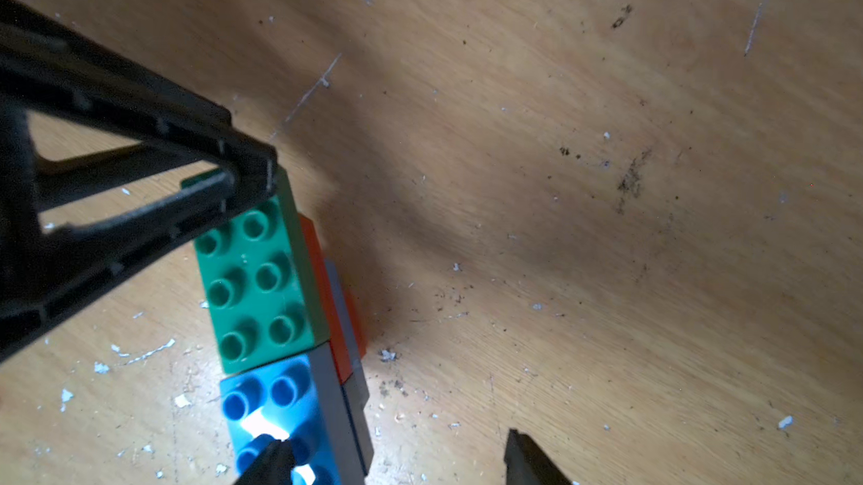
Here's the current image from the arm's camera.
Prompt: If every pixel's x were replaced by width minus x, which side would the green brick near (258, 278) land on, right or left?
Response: right

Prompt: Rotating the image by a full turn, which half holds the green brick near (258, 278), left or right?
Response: left

